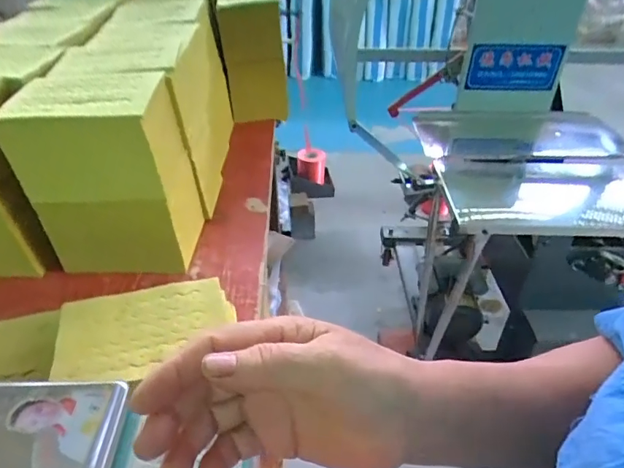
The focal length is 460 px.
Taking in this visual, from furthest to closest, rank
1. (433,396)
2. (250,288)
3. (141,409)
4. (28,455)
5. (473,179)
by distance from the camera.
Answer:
(473,179)
(250,288)
(28,455)
(433,396)
(141,409)

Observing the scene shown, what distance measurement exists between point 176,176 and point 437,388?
468 mm

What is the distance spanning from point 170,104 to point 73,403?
14.05 inches

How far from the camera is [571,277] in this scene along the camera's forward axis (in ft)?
3.812

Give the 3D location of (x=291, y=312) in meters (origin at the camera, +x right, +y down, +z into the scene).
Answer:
(-0.075, 0.285, 1.684)

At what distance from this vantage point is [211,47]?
76.7 centimetres

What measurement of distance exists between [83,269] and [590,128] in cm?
136.1

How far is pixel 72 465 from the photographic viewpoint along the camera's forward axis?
11.79 inches

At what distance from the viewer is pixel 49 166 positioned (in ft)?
1.602

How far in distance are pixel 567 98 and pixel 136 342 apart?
1.920 metres

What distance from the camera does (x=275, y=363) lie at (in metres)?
0.211

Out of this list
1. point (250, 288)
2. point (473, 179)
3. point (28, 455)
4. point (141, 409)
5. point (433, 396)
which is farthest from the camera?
point (473, 179)

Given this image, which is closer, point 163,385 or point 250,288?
point 163,385

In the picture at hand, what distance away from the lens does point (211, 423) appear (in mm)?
246

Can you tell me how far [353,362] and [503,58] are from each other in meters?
1.316

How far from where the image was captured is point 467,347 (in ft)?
4.423

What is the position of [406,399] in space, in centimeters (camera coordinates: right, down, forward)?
(4.6, 8.1, 22.8)

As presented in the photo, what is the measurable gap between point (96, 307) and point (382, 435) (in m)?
0.348

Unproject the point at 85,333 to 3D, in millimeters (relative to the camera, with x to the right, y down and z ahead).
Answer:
(-219, 96, 440)

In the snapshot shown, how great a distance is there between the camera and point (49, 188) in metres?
0.505

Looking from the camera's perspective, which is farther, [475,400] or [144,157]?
[144,157]

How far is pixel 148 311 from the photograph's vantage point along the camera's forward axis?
467 millimetres

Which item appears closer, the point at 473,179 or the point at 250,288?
the point at 250,288
